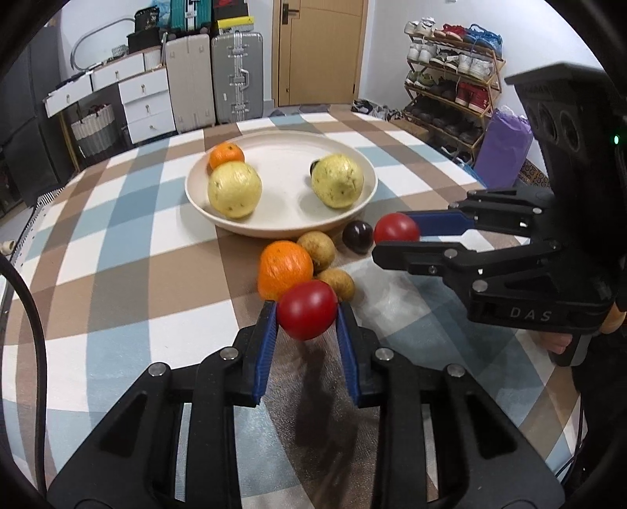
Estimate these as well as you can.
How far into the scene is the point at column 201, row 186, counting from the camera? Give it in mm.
approximately 233 mm
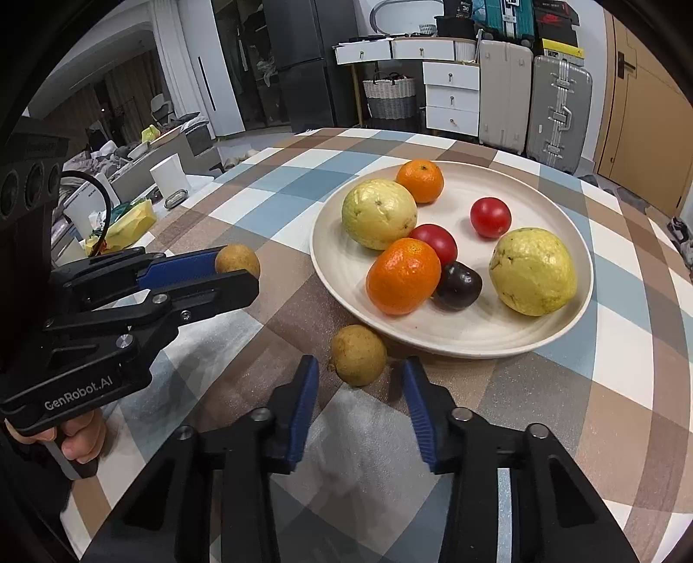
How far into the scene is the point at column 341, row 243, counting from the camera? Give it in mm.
approximately 187 mm
